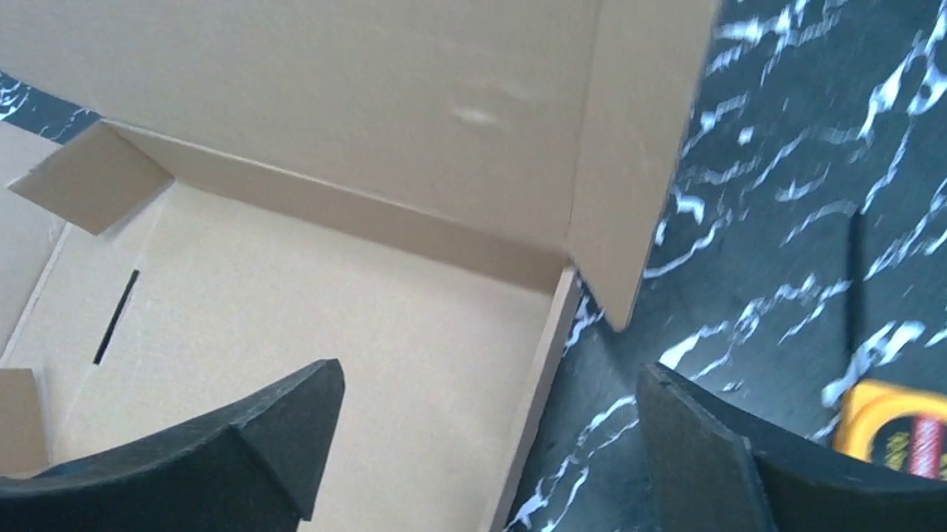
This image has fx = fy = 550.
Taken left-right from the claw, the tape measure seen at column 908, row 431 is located 165 mm to the right.
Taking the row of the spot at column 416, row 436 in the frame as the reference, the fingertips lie above it.
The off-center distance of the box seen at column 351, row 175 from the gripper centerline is 64 mm to the left.
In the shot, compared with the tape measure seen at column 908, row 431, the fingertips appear higher.
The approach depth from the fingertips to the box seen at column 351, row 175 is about 121 mm.
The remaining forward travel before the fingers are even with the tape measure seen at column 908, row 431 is 16 mm.
